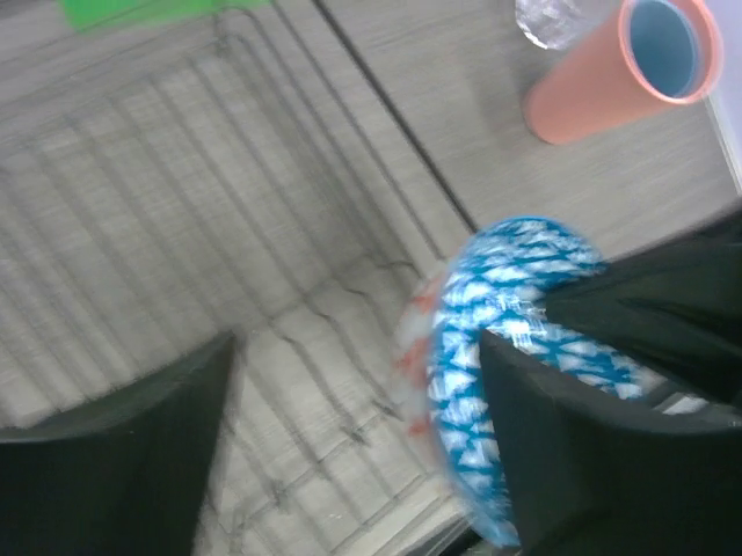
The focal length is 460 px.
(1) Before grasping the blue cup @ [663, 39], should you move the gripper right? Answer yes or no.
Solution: Yes.
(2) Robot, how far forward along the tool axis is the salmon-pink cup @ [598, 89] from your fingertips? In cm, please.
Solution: 23.9 centimeters more.
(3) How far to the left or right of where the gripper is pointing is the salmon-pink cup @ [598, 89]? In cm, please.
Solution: Looks like 17.3 centimeters to the right.
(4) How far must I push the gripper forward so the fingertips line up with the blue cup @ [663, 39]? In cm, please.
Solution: Close to 27.6 centimeters.
